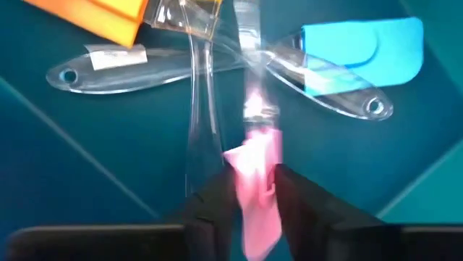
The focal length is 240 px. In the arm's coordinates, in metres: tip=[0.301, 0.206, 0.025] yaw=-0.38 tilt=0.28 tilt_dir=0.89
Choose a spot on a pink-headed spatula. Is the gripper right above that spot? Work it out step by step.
Pink-headed spatula: pixel (257, 170)
Where the gripper would land: (255, 173)
Error right in the picture ≈ 0.002 m
Error up in the picture ≈ 0.001 m
Picture right, in the arm's axes = (cos(yaw), sin(yaw)) = (cos(-0.38), sin(-0.38)) = (0.929, -0.371)
Picture up, in the arm's axes = (-sin(yaw), cos(yaw)) = (0.371, 0.929)
Move = error right × picture right + error up × picture up = 0.002 × (0.929, -0.371) + 0.001 × (0.371, 0.929) = (0.002, 0.000) m
Target = tip + move = (0.301, 0.206) + (0.002, 0.000) = (0.303, 0.206) m
Length of the move = √(0.002² + 0.000²) = 0.002 m
Lined up (within 0.02 m)? 0.002 < 0.02, so yes
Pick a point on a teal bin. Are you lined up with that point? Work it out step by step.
Teal bin: pixel (65, 159)
Where the gripper would land: (255, 173)
Error right in the picture ≈ -0.089 m
Error up in the picture ≈ 0.007 m
Picture right, in the arm's axes = (cos(yaw), sin(yaw)) = (cos(-0.38), sin(-0.38)) = (0.929, -0.371)
Picture up, in the arm's axes = (-sin(yaw), cos(yaw)) = (0.371, 0.929)
Move = error right × picture right + error up × picture up = -0.089 × (0.929, -0.371) + 0.007 × (0.371, 0.929) = (-0.080, 0.040) m
Target = tip + move = (0.301, 0.206) + (-0.080, 0.040) = (0.221, 0.246) m
Length of the move = √((-0.080)² + 0.040²) = 0.089 m
Lined up (within 0.02 m)? 0.089 ≥ 0.02, so no
